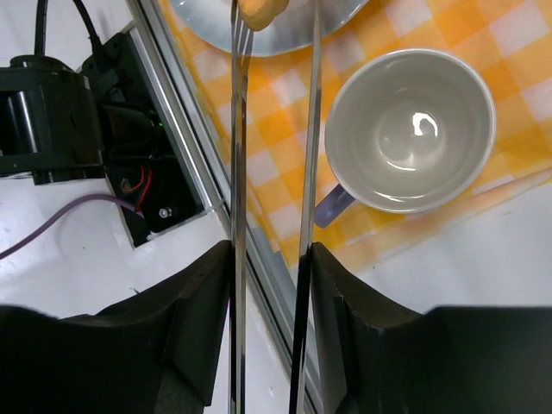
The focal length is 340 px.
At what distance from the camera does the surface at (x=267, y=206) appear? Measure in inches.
Around 11.6 inches.
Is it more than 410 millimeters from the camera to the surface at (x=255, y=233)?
No
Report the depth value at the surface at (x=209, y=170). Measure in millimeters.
Close to 334 millimeters.
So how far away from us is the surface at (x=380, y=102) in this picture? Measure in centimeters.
Its depth is about 20.5 centimeters.
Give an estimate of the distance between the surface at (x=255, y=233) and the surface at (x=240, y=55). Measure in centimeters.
About 15.4 centimeters.
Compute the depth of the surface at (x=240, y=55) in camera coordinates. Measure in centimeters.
Roughly 27.5 centimeters from the viewpoint.
